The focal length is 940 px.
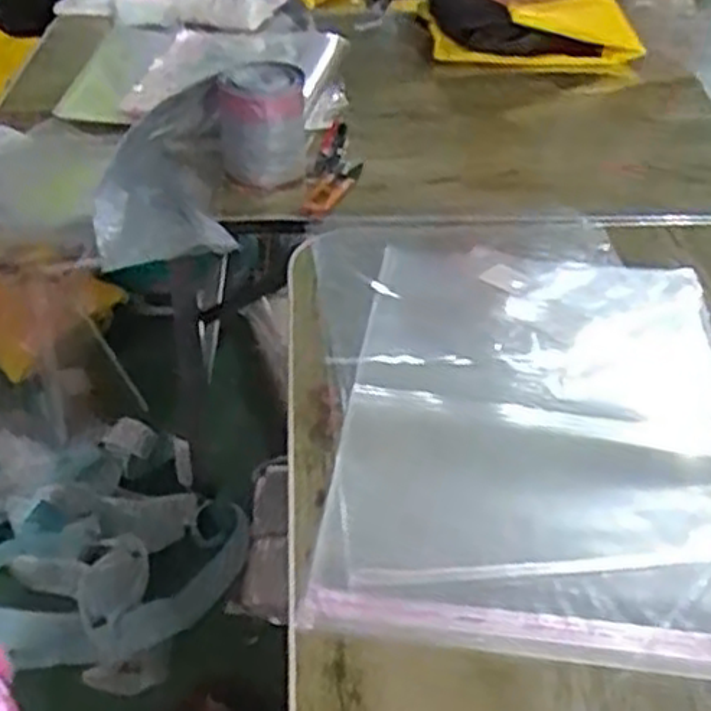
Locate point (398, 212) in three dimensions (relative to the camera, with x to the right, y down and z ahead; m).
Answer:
(0.041, -0.135, 0.882)

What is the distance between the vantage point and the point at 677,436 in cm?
62.8

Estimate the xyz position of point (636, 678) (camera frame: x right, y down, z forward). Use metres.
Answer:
(0.147, 0.168, 0.488)

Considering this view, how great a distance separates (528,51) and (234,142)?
0.433 meters

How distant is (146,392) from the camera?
131.1cm

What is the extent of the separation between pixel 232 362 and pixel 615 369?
839 mm

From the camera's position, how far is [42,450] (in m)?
1.244

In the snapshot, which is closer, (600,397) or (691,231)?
(600,397)

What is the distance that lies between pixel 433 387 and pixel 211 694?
1.598 feet

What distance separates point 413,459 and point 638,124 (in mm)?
611

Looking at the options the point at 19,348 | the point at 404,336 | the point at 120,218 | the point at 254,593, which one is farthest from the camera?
the point at 19,348

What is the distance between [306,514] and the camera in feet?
1.856

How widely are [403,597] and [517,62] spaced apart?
0.786 m

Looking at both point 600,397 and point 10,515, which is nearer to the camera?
point 600,397

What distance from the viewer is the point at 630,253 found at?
2.675 feet

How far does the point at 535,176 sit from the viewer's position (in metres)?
0.969

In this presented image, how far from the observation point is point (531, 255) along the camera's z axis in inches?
31.50

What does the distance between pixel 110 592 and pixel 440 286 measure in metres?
0.543

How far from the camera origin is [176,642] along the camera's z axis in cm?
103.0

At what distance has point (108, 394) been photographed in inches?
51.67

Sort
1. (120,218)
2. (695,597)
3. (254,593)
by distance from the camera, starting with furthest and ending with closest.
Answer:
(254,593) → (120,218) → (695,597)

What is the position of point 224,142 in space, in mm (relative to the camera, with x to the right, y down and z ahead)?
(-124, -201, 886)

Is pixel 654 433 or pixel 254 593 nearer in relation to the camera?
pixel 654 433
